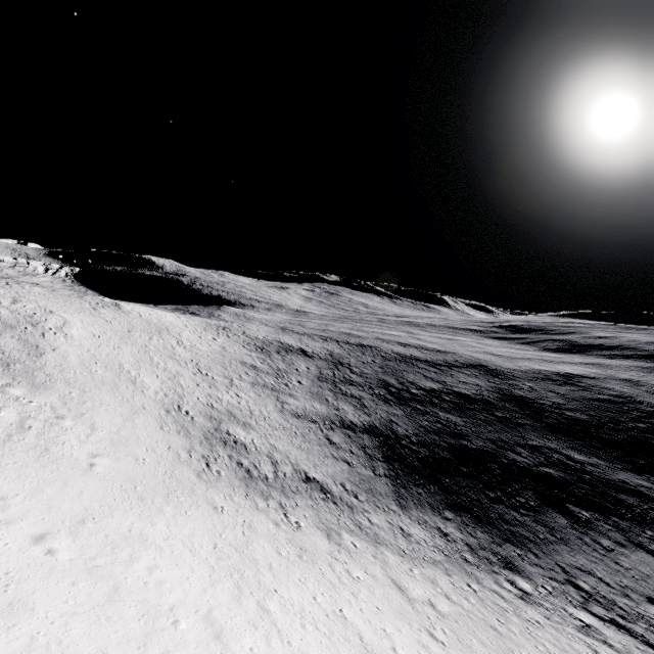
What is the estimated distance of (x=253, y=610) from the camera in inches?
602

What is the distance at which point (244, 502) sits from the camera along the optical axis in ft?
84.3

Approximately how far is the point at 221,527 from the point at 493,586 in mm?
19745

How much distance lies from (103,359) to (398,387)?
44767 millimetres

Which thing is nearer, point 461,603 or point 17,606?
point 17,606

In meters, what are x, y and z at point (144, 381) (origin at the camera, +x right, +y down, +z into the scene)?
(-19.99, 5.99, 35.84)

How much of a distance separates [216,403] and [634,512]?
4428 centimetres

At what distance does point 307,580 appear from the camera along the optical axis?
1925 cm

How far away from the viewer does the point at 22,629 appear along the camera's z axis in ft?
33.3

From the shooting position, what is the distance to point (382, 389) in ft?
188

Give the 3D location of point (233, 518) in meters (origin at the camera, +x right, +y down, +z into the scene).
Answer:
(-6.62, 13.57, 23.16)

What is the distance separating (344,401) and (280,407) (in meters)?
11.5

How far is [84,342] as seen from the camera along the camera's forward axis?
36500 millimetres

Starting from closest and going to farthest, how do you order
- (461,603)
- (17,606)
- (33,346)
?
1. (17,606)
2. (461,603)
3. (33,346)

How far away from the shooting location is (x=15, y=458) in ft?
62.3

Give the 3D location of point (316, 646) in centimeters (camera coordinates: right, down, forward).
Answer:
(-47, 1396, 1430)

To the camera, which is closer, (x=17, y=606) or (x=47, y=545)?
(x=17, y=606)

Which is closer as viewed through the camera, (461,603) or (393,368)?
(461,603)

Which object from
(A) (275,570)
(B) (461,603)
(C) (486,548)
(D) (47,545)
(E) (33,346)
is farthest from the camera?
(E) (33,346)

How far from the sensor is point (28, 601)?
1122cm

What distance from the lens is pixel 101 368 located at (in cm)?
3384

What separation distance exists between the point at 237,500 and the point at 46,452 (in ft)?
43.0

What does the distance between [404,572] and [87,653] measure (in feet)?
63.7
